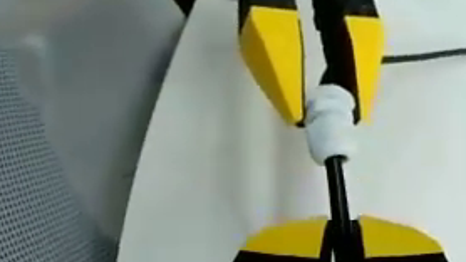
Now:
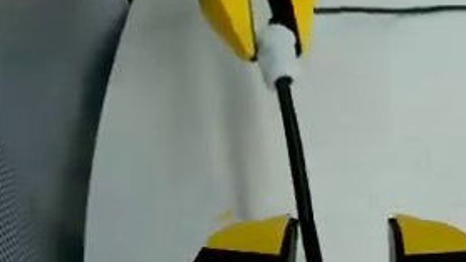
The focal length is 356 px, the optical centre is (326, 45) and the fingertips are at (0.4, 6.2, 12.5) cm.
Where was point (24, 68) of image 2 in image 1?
[72, 79]
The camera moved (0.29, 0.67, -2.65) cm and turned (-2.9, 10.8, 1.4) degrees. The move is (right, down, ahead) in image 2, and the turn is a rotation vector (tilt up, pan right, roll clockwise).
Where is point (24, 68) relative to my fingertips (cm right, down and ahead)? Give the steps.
In image 1: (72, 79)
Lens distortion: too large to triangulate
Depth ≈ 20.7 cm
Right of the camera ≈ -24.1 cm
Down from the camera ≈ 1.8 cm
Offset = (right, down, depth) - fingertips = (-24.1, 1.8, 20.7) - (0.4, 6.2, 12.5) = (-24.5, -4.4, 8.2) cm
Is that point where the fingertips would close? no
